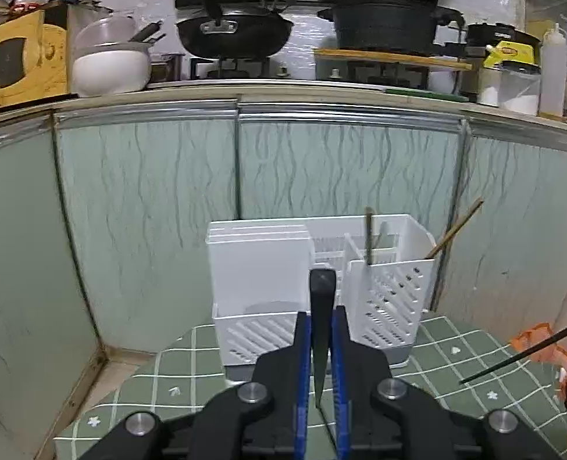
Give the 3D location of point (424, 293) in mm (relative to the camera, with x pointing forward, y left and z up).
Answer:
(380, -159, -73)

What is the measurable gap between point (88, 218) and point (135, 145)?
232 mm

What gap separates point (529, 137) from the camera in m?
0.610

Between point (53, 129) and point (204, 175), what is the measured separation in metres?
0.401

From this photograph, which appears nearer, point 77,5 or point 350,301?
point 350,301

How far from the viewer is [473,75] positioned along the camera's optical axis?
85.2cm

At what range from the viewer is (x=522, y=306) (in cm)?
77.6

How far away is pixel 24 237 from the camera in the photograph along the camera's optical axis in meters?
0.628

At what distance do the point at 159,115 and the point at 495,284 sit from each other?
850mm

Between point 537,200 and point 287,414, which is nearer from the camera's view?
point 287,414

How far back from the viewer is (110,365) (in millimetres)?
958

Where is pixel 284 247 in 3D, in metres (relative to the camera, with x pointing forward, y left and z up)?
(0.359, -0.001, -0.017)

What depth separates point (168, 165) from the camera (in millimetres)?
710

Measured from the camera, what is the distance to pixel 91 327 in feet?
2.959

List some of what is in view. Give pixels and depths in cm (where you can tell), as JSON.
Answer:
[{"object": "yellow microwave", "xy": [18, 55]}, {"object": "white utensil holder", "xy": [389, 297], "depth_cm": 37.5}, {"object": "green tiled mat", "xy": [463, 363], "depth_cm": 42.8}]

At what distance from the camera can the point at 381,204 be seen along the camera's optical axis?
712 mm

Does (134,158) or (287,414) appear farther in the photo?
(134,158)

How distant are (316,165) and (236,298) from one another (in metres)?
0.388
